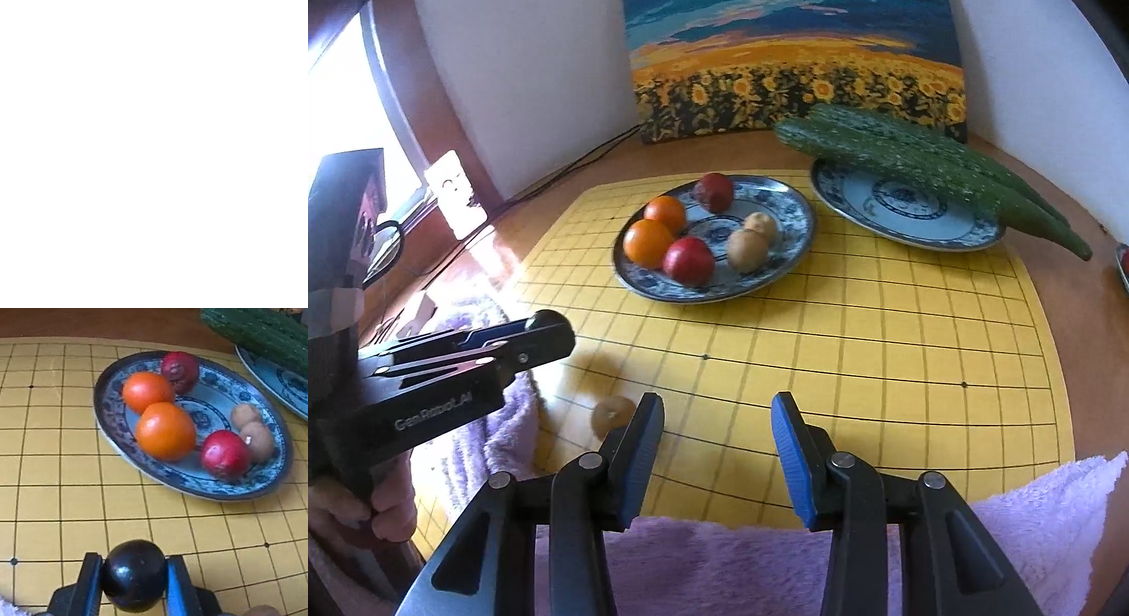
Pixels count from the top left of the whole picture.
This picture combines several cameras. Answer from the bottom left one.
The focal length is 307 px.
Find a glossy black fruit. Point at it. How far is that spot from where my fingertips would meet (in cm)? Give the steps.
Where the fingertips would meet: at (129, 564), depth ≈ 13.1 cm
Glossy black fruit: at (133, 575), depth ≈ 10.5 cm
Forward = object depth - fingertip depth = 10.5 - 13.1 = -2.6 cm
Right of the fingertips ≈ 0.2 cm
Down from the fingertips ≈ -0.2 cm
Total distance = sqrt(forward^2 + right^2 + down^2) = sqrt((-2.6)^2 + 0.2^2 + (-0.2)^2) = 2.6 cm
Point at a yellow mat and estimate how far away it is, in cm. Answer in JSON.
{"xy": [24, 463], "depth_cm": 17.3}
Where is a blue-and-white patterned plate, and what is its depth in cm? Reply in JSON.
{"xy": [284, 463], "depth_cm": 19.2}
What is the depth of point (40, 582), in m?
0.14
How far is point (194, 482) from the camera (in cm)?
17.7
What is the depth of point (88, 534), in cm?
15.5
